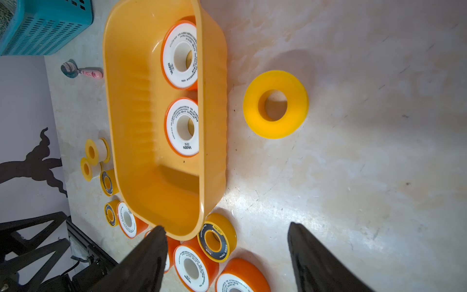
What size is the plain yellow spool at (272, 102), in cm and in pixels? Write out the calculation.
Actual size ≈ 5.8 cm
Edges: (254, 79), (295, 130)
Apparent size = √((295 − 254)² + (130 − 79)²) = 65 px
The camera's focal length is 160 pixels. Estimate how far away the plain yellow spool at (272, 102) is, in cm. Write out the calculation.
Distance = focal length × actual size ÷ apparent size = 160 × 5.8 ÷ 65 = 14.3 cm
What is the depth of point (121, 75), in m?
0.238
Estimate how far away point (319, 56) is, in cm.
14.9
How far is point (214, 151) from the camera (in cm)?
17.5
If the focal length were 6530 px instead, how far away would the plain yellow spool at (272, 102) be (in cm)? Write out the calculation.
Distance = focal length × actual size ÷ apparent size = 6530 × 5.8 ÷ 65 = 582.7 cm
